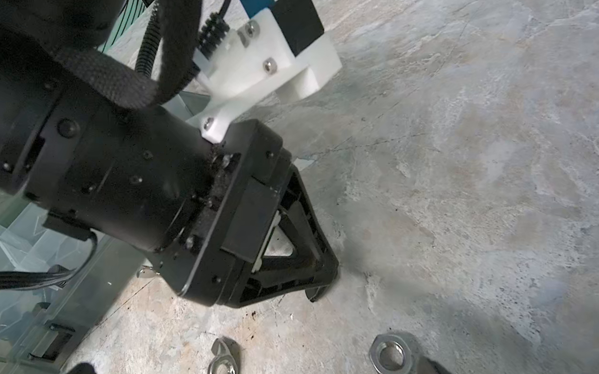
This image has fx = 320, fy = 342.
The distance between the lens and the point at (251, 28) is 155 mm.
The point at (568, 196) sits 218 mm from the camera.
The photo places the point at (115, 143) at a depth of 104 mm.
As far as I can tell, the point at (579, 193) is 218 mm from the camera.
